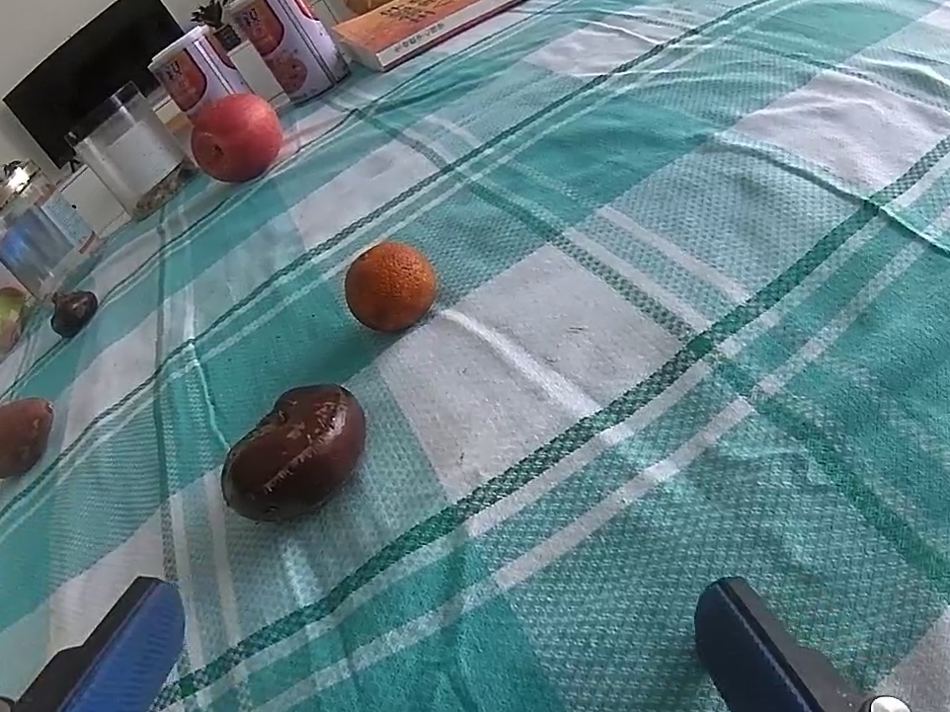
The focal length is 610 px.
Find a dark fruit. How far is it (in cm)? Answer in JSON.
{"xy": [296, 454], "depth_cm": 16.0}
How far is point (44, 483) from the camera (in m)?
0.28
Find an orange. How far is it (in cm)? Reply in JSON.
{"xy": [390, 286], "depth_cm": 19.9}
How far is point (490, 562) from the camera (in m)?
0.14
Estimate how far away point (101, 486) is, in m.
0.24
